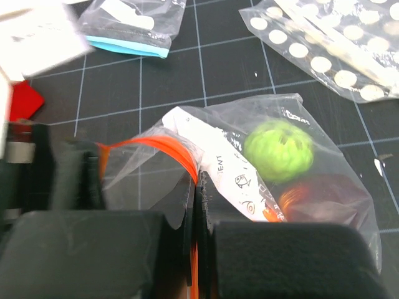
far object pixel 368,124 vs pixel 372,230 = pixel 368,124
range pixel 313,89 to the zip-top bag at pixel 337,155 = 11 cm
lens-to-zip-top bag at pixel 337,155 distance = 31 cm
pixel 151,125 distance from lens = 37 cm
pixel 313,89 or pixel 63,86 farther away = pixel 63,86
